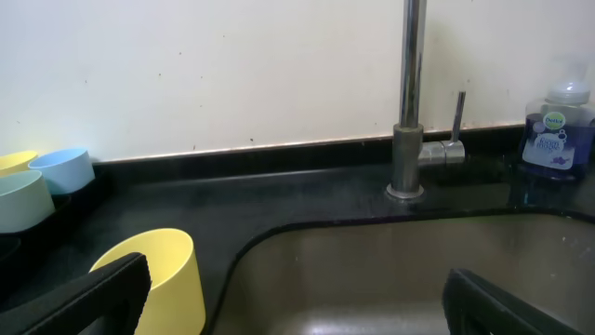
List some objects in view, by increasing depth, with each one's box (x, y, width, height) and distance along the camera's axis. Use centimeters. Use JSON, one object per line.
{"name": "yellow cup", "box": [90, 229, 115, 106], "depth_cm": 21.7}
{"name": "black tray", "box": [0, 172, 113, 127], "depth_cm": 34.4}
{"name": "metal faucet", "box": [387, 0, 79, 199], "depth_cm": 38.2}
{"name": "purple soap bottle", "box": [520, 60, 75, 121], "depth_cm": 38.9}
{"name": "stainless steel sink", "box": [214, 214, 381, 121], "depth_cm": 42.2}
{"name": "light blue cup", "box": [29, 148, 66, 46], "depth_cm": 44.9}

